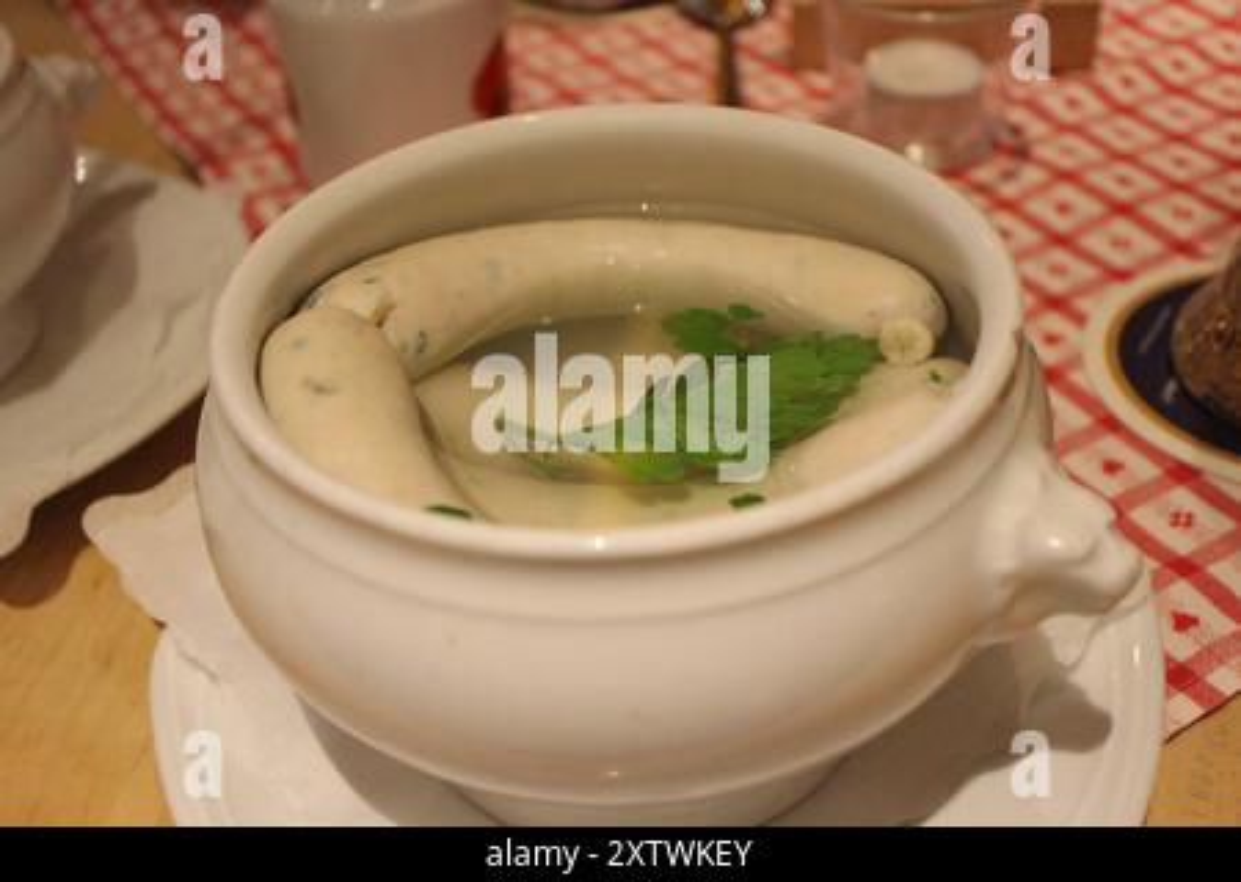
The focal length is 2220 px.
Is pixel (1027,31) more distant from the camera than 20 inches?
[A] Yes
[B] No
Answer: [A]
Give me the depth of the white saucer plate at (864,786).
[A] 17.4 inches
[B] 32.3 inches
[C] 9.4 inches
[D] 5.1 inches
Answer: [A]
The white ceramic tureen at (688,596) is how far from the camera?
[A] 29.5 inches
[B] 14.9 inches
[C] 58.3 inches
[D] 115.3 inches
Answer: [B]
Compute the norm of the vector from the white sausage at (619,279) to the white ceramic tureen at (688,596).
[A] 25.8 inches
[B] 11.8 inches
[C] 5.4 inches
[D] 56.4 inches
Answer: [C]
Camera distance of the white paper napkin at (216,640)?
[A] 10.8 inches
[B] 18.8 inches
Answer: [B]
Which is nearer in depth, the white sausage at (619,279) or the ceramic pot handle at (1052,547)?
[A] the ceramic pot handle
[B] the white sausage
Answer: [A]
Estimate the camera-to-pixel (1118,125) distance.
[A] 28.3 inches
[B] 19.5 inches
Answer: [A]
